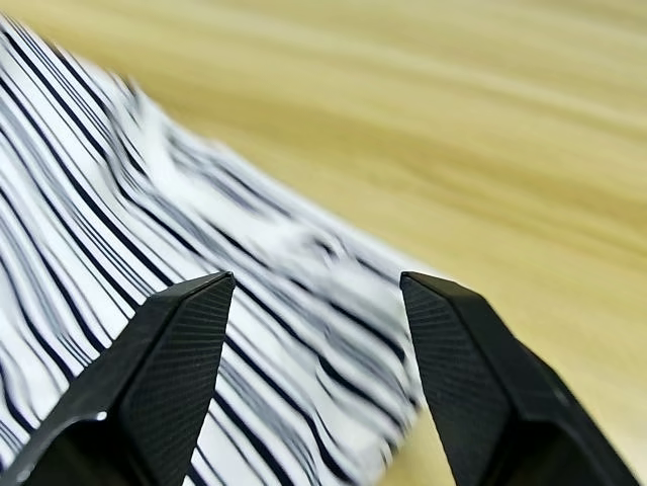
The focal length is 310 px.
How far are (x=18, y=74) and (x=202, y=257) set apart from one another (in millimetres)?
258

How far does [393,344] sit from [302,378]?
4.4cm

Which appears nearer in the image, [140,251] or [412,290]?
[412,290]

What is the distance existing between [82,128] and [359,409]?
10.16 inches

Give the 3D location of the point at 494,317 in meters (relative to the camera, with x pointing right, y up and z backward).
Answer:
(0.037, -0.012, -0.066)

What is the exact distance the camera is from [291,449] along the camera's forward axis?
0.121 metres

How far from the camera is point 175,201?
0.188 metres

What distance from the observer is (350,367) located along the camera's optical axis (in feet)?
0.447

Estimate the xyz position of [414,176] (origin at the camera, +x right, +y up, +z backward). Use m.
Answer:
(0.059, 0.054, -0.196)

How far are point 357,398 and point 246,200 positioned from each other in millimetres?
127

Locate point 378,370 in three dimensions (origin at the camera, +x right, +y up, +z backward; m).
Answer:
(0.024, -0.048, -0.135)

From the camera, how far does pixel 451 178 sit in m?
0.194

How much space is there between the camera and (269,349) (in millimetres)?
141

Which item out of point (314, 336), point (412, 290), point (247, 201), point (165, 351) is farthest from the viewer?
point (247, 201)

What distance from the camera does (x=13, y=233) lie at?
0.582 ft

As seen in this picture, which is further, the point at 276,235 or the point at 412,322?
the point at 276,235

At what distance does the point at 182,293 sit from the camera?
7.5 cm

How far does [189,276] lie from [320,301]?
0.234 feet

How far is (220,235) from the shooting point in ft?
0.576

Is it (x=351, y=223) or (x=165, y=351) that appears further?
(x=351, y=223)

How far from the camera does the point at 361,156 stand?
0.675 ft

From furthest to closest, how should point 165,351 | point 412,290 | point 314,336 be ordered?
point 314,336 > point 412,290 > point 165,351

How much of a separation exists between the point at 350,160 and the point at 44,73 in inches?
10.57
